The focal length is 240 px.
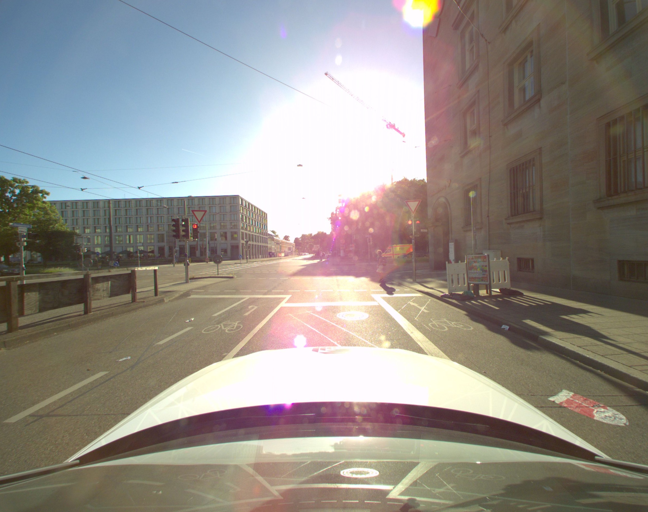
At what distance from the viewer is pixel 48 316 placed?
619cm

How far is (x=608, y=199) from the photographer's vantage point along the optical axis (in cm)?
635

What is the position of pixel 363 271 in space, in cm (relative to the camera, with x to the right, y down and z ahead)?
(305, 142, 2104)

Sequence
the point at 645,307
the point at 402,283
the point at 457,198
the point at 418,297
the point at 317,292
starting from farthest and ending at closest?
the point at 457,198 → the point at 402,283 → the point at 317,292 → the point at 418,297 → the point at 645,307

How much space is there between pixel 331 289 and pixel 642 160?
9750mm

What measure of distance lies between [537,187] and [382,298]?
6.75 metres

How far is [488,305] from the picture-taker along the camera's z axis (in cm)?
619

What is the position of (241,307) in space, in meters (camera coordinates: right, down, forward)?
(-2.63, 1.57, 7.31)

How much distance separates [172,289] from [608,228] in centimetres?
1540

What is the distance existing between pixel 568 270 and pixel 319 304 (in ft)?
25.8

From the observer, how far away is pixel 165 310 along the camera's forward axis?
7004 millimetres

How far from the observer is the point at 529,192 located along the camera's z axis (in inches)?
349

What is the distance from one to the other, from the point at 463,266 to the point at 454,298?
46.9 inches

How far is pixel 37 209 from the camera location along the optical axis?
42591 millimetres

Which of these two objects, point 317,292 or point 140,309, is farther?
point 317,292

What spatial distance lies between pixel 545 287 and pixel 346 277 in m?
9.99

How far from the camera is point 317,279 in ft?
48.3

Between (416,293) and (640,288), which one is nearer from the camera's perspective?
(640,288)

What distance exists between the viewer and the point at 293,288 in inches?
442

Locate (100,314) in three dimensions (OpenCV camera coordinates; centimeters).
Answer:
(-569, 149, 606)

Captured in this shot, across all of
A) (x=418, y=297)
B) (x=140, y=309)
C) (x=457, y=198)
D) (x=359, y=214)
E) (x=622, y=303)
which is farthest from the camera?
(x=359, y=214)

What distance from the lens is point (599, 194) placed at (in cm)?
665

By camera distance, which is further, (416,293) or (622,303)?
(416,293)
